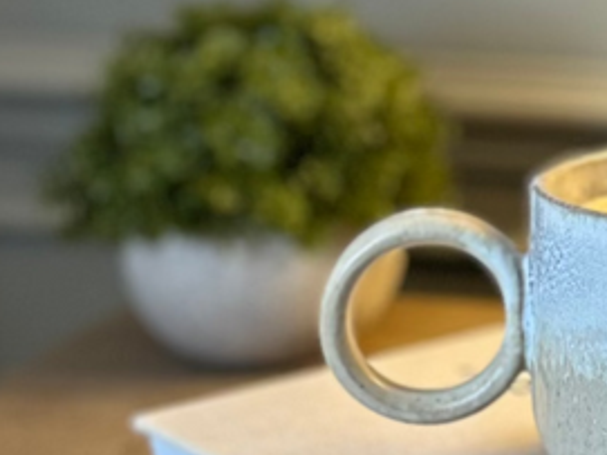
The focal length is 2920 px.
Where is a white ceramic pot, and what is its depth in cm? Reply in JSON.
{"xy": [243, 294], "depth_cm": 85.2}
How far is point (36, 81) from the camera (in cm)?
101.7
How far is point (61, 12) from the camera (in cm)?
102.6
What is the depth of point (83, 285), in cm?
105.8
